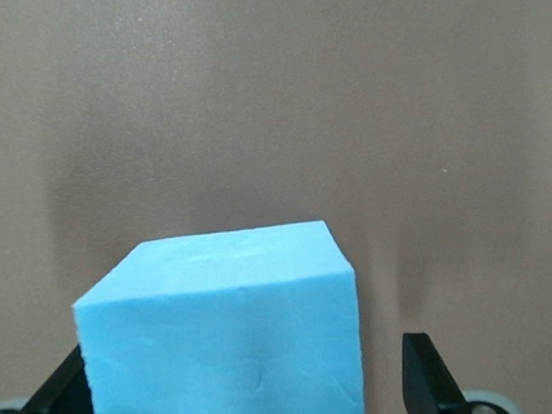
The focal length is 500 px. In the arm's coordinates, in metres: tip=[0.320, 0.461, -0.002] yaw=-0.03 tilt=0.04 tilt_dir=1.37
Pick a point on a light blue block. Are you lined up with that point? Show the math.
Light blue block: pixel (219, 339)
Spot straight below the gripper: (256, 343)
Offset right in the image ≈ -0.004 m
Offset up in the image ≈ 0.027 m
Image right, in the arm's axes = (cos(yaw), sin(yaw)) = (cos(-0.03), sin(-0.03)) = (1.000, -0.030)
Image up, in the arm's axes = (-sin(yaw), cos(yaw)) = (0.030, 1.000)
Move = offset right × image right + offset up × image up = -0.004 × (1.000, -0.030) + 0.027 × (0.030, 1.000) = (-0.003, 0.027) m
Goal = tip + move = (0.320, 0.461) + (-0.003, 0.027) = (0.317, 0.488) m
Distance to move = √((-0.003)² + 0.027²) = 0.027 m
Lined up (within 0.02 m)? 0.027 ≥ 0.02, so no
